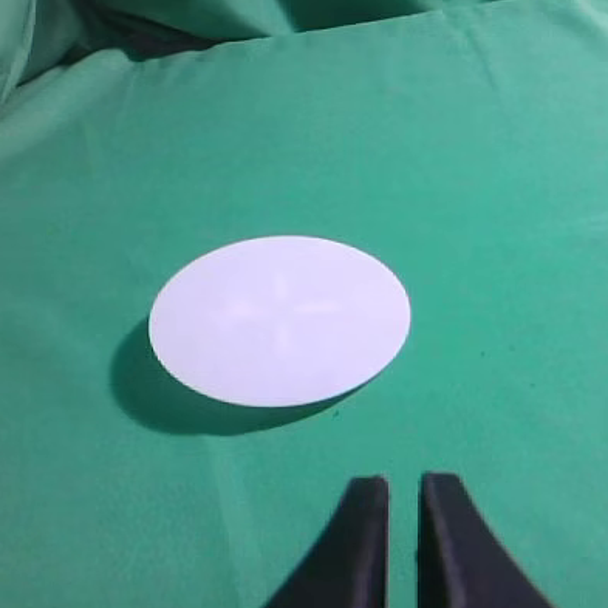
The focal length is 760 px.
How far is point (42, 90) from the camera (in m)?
0.601
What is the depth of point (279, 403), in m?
0.307
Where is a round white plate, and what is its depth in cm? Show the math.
Location: (285, 321)
Edge pixels: (149, 321), (409, 321)
Span in the image = 409 - 149 = 260 px
True span ≈ 11.8 cm
Distance from the camera = focal length · true span / span in the image = 760 · 11.8 / 260 = 34.5 cm
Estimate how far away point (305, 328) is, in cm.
34.1
